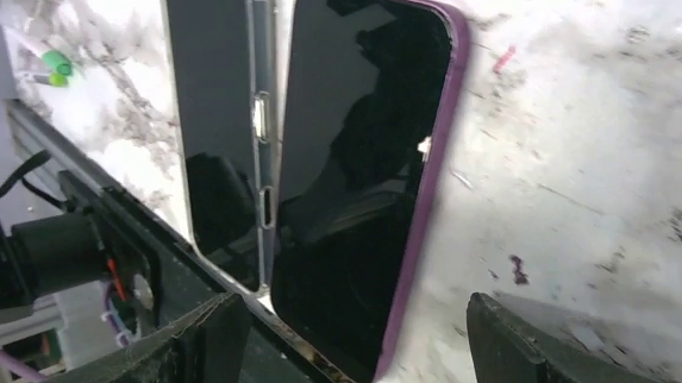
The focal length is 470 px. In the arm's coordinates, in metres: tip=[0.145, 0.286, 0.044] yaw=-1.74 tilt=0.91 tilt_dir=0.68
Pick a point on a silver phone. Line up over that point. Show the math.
Silver phone: pixel (217, 1)
Where the gripper would land: (407, 281)
Error right in the picture ≈ -0.092 m
Error up in the picture ≈ 0.101 m
Picture right, in the arm's axes = (cos(yaw), sin(yaw)) = (cos(-1.74), sin(-1.74)) = (-0.168, -0.986)
Picture up, in the arm's axes = (-sin(yaw), cos(yaw)) = (0.986, -0.168)
Move = error right × picture right + error up × picture up = -0.092 × (-0.168, -0.986) + 0.101 × (0.986, -0.168) = (0.115, 0.074) m
Goal = tip + move = (0.145, 0.286) + (0.115, 0.074) = (0.260, 0.360) m
Distance to move = √(0.115² + 0.074²) = 0.137 m
Already lined up (within 0.02 m)? 0.137 ≥ 0.02, so no
